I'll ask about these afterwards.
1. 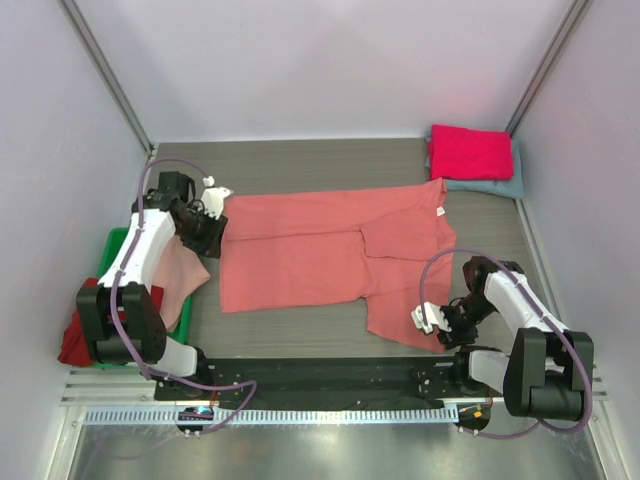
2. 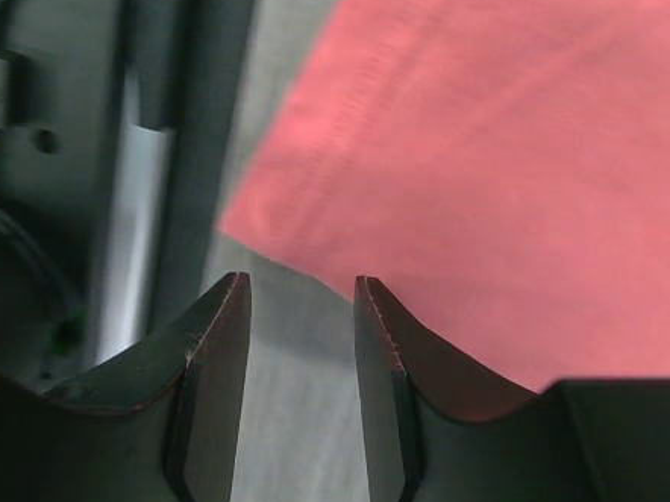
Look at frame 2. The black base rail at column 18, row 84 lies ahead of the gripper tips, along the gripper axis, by 3.8 centimetres.
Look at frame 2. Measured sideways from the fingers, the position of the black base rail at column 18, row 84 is 7.0 centimetres left.
